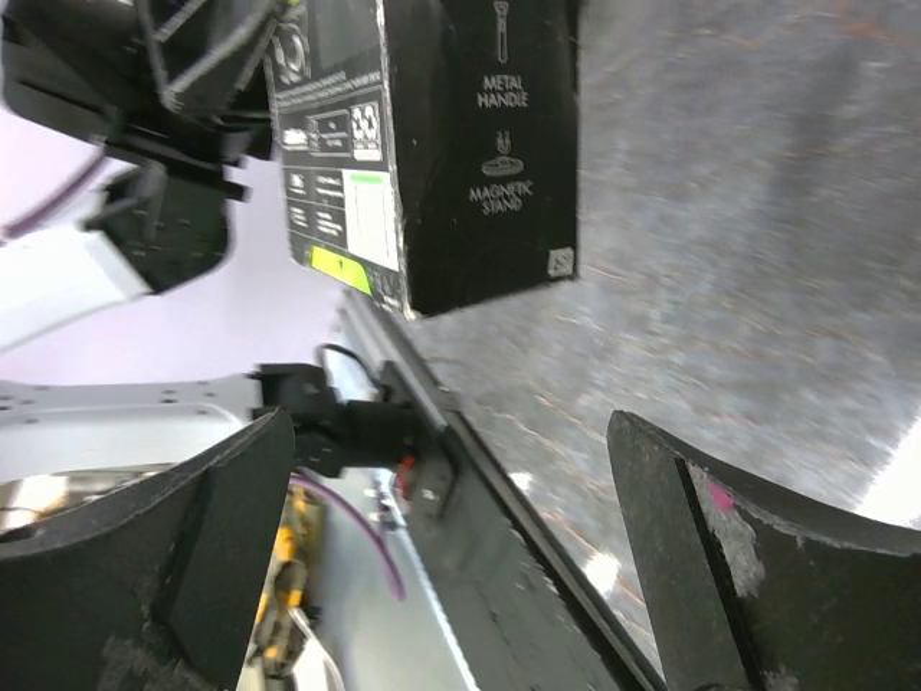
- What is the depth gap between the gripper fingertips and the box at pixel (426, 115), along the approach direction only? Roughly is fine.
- ~0.04 m
